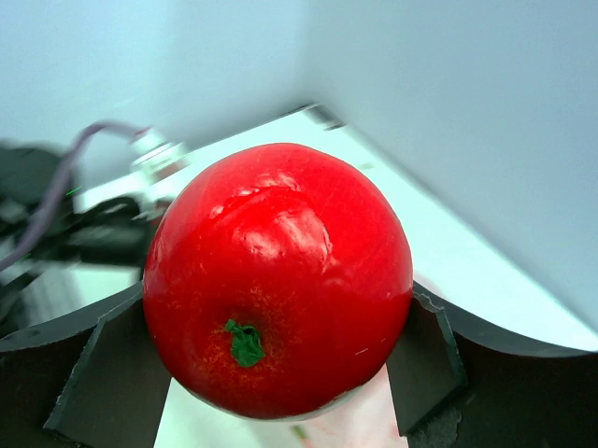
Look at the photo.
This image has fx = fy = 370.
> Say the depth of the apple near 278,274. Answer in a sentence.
The camera's distance to the apple near 278,274 comes out to 8.1 cm.
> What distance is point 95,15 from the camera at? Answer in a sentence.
The depth at point 95,15 is 61.5 cm.
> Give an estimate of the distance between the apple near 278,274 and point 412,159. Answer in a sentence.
The direct distance between the apple near 278,274 and point 412,159 works out to 82.8 cm.
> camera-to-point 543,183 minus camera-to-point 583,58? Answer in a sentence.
Behind point 583,58, at a greater camera distance, sits point 543,183, by 11.9 cm.
